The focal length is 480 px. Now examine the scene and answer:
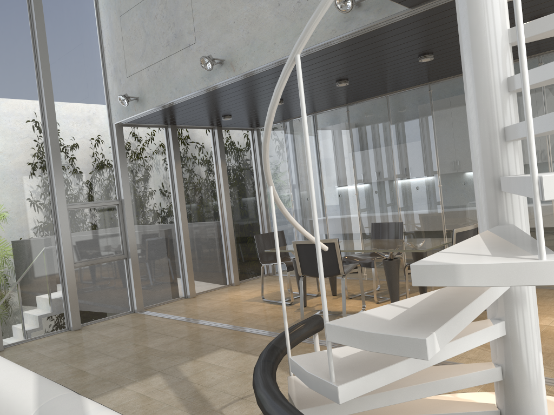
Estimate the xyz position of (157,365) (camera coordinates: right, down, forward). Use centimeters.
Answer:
(-109, 145, 440)

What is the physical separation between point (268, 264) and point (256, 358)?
2298 mm

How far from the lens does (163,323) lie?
5974 mm

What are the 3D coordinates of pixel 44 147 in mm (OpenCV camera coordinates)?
(-2966, -763, 6125)

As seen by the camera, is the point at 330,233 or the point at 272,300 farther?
the point at 330,233

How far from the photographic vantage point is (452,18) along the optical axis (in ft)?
12.7

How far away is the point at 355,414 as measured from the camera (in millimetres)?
2168

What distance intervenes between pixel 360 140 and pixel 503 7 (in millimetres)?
5233

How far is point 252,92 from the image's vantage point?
18.8ft

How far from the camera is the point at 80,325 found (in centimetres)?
620

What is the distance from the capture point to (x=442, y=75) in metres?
5.99

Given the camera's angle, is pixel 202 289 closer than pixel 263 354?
No

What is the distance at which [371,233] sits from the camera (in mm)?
6541

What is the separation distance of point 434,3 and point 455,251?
2664mm

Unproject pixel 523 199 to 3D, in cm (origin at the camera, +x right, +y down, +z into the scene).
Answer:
(102, -3, 198)

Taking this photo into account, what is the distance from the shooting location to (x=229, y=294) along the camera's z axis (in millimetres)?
7429

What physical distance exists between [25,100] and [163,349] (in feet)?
11.8

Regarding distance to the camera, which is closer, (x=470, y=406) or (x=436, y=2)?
(x=470, y=406)

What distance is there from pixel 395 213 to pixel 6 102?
530 centimetres

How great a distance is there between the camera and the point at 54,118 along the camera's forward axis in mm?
6122

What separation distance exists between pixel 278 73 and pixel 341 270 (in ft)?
7.12

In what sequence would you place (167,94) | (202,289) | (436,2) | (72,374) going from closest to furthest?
(436,2), (72,374), (167,94), (202,289)

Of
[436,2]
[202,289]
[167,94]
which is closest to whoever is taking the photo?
[436,2]
